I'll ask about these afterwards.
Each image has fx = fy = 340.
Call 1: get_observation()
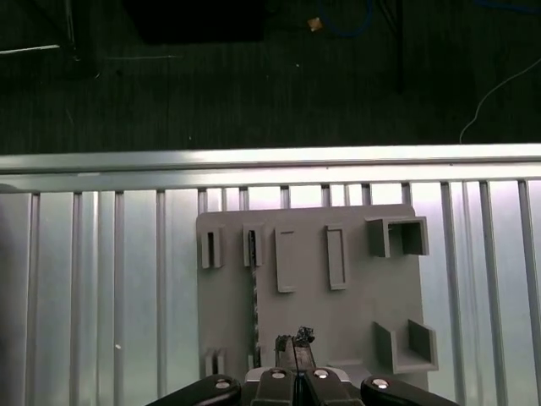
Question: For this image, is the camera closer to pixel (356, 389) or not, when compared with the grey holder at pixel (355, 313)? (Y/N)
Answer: Y

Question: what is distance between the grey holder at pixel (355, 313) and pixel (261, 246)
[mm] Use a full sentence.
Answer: The real-world distance between the grey holder at pixel (355, 313) and pixel (261, 246) is approximately 107 millimetres.

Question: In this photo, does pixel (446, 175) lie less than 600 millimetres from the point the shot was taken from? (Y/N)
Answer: Y

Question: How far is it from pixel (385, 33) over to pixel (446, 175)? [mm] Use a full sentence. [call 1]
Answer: The distance separating pixel (385, 33) and pixel (446, 175) is roughly 1107 millimetres.

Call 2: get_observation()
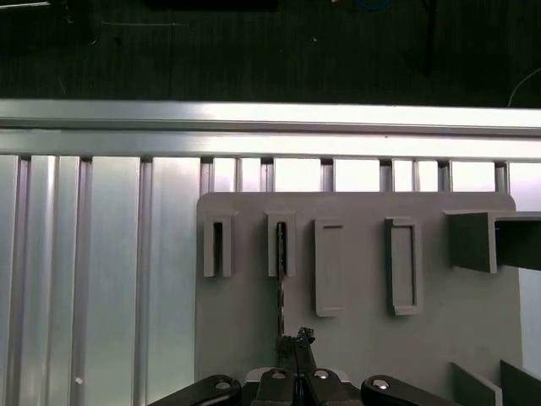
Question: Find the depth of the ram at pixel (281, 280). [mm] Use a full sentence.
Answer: The distance from the camera to the ram at pixel (281, 280) is 194 millimetres.

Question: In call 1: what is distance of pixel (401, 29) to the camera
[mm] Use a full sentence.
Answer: Pixel (401, 29) is at a depth of 1101 millimetres.

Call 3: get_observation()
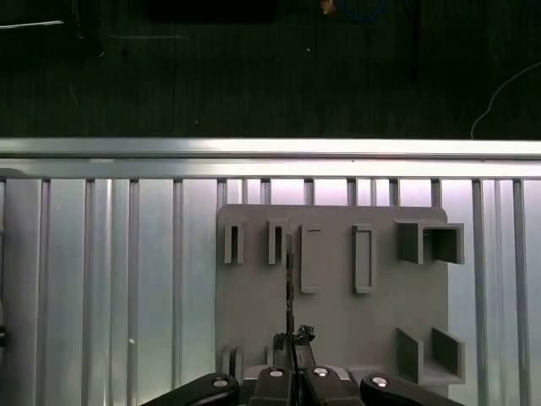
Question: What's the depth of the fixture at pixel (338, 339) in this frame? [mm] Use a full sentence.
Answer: In this image, the depth of the fixture at pixel (338, 339) is roughly 295 millimetres.

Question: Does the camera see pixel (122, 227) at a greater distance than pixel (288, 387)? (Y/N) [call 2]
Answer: Y

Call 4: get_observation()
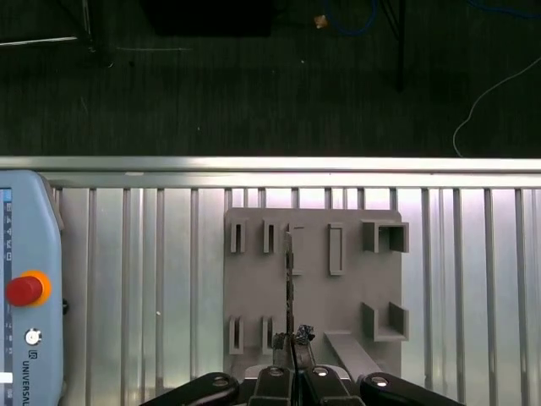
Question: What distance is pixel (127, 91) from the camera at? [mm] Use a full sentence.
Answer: The photo places pixel (127, 91) at a depth of 1204 millimetres.

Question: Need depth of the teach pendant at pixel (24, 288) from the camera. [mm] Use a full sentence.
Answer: The distance between the lens and the teach pendant at pixel (24, 288) is 321 millimetres.

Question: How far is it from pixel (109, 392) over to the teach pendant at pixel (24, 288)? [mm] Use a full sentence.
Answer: The straight-line distance between pixel (109, 392) and the teach pendant at pixel (24, 288) is 156 millimetres.

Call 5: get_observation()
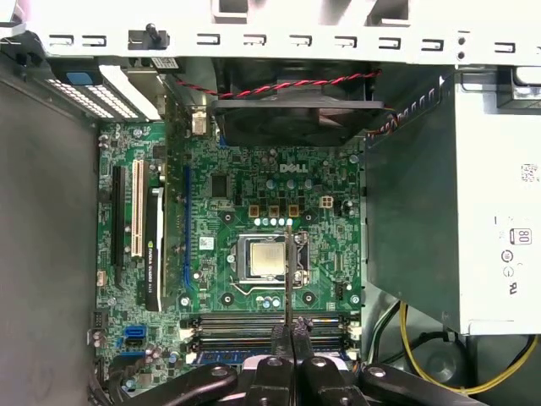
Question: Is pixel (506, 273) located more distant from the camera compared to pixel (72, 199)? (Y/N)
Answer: N

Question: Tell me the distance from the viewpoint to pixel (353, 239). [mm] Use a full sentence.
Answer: The distance from the camera to pixel (353, 239) is 317 millimetres.

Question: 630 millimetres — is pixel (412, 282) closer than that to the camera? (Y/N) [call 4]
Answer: Y

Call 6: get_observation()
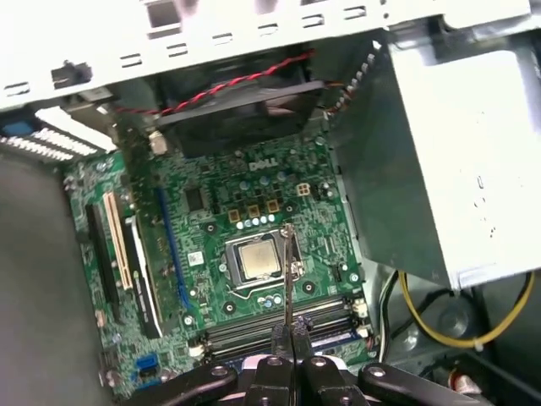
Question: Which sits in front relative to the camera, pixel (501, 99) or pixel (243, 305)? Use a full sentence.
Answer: The nearer to the camera, of pixel (501, 99) and pixel (243, 305), is pixel (501, 99).

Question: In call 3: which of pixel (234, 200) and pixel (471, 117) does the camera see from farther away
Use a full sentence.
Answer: Of pixel (234, 200) and pixel (471, 117), the camera is farther from pixel (471, 117).

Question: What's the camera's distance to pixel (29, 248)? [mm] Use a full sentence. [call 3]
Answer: Pixel (29, 248) lies at roughly 295 millimetres from the camera.

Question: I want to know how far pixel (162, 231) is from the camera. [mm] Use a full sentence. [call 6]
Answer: The distance from the camera to pixel (162, 231) comes out to 282 millimetres.

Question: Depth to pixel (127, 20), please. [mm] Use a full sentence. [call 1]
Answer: The distance between the lens and pixel (127, 20) is 1175 millimetres.

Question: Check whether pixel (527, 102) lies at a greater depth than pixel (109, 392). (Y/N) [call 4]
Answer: Y

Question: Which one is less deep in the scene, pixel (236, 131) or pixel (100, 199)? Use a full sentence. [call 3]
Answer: Pixel (236, 131) and pixel (100, 199) differ in depth, and the closer of them is pixel (100, 199).

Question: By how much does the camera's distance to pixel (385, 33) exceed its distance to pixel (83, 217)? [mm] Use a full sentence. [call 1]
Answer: Pixel (385, 33) sits deeper in the scene than pixel (83, 217), by 904 millimetres.

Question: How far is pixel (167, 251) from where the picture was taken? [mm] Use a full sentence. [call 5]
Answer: Pixel (167, 251) has a depth from the camera of 243 millimetres.

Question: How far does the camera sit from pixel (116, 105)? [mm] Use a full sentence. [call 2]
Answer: Seen from the camera, pixel (116, 105) lies at a depth of 219 millimetres.

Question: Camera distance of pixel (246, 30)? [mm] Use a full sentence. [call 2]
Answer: Relative to the camera, pixel (246, 30) sits at a depth of 1062 millimetres.

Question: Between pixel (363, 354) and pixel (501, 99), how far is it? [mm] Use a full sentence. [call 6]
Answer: The segment joining pixel (501, 99) and pixel (363, 354) has a length of 240 millimetres.

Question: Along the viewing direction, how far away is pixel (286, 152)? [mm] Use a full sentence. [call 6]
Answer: Seen from the camera, pixel (286, 152) lies at a depth of 317 millimetres.

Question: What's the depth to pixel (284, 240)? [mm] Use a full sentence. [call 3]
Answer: The range from the camera to pixel (284, 240) is 278 millimetres.

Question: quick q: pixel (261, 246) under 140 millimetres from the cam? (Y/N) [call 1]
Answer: N

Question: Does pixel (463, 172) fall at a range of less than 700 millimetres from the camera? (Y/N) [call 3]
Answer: Y

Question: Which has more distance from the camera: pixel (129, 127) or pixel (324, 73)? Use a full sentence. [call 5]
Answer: Between pixel (129, 127) and pixel (324, 73), the one that lies farther from the camera is pixel (129, 127).

